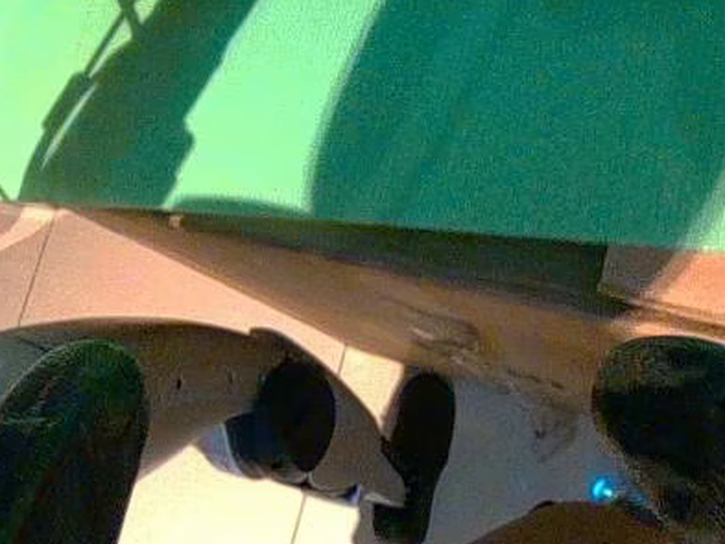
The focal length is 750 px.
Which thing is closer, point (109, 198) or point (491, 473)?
point (109, 198)

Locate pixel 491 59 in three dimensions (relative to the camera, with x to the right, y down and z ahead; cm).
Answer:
(4.6, -7.5, 27.2)

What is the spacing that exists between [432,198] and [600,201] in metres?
0.06

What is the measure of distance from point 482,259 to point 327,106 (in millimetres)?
91

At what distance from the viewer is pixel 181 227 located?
1.083 ft

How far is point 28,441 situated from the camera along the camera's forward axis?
7.2 centimetres

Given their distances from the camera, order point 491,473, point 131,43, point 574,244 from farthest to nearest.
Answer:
point 491,473, point 131,43, point 574,244

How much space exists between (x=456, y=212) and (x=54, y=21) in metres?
0.27

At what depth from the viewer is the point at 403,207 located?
27.2cm

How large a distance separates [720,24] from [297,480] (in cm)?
35.2

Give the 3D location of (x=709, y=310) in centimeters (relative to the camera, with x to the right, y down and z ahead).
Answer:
(10.3, 1.2, 22.5)

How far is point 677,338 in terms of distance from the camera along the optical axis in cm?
9.4

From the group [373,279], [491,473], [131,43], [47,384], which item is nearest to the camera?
[47,384]

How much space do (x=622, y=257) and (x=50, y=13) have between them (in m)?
0.33

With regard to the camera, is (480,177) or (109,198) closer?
(480,177)

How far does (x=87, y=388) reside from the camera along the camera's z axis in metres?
0.08

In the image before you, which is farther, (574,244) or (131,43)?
(131,43)

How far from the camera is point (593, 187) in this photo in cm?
24.3

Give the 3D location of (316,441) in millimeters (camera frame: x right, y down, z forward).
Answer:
(-30, 110, 475)

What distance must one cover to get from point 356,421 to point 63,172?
10.99 inches

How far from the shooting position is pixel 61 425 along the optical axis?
7.5 cm

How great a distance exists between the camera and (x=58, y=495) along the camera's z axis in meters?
0.07

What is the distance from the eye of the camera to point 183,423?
38.6 centimetres
